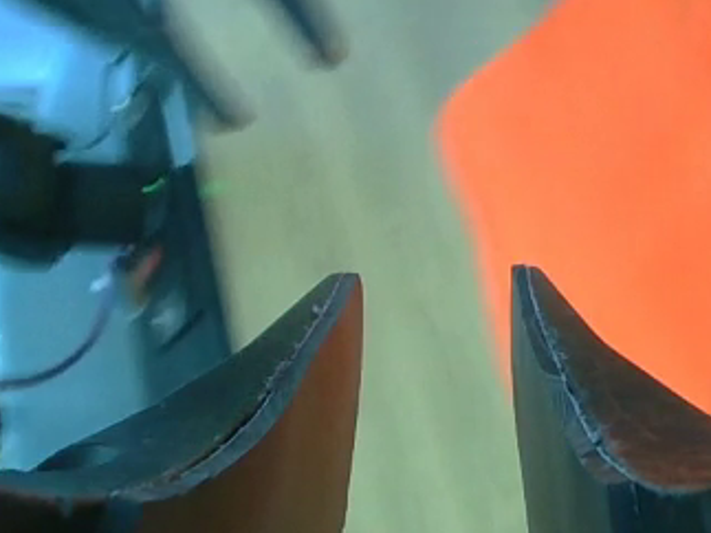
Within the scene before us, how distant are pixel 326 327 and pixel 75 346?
689mm

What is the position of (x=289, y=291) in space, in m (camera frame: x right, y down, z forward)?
(-0.034, 0.013, 0.477)

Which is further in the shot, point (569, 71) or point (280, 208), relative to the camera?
point (280, 208)

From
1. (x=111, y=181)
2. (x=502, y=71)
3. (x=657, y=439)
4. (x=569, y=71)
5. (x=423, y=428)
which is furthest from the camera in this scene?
(x=111, y=181)

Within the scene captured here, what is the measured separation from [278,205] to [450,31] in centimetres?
16.5

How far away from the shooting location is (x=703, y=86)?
25.6 cm

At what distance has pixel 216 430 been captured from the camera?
8.6 centimetres

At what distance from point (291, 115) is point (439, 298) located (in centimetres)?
15.9

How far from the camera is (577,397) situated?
0.290 ft

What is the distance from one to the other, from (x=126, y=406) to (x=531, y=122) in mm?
446

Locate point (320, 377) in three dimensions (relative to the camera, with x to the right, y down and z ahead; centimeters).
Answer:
(-0.4, 1.3, 10.6)

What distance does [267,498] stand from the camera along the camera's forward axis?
82 millimetres

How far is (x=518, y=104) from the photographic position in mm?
325

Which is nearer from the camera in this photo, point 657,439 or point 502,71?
point 657,439

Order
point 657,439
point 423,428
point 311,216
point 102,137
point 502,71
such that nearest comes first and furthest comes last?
point 657,439
point 502,71
point 423,428
point 311,216
point 102,137

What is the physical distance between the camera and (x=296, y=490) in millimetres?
95

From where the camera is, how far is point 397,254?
0.394 meters

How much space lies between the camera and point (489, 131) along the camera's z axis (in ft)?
1.117

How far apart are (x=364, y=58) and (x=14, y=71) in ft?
2.002

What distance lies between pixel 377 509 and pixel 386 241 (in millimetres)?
122

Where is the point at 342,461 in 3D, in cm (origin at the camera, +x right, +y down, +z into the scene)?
(-0.1, 2.7, 12.4)

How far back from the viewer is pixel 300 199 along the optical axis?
0.466 metres

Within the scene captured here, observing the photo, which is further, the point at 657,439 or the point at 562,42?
the point at 562,42
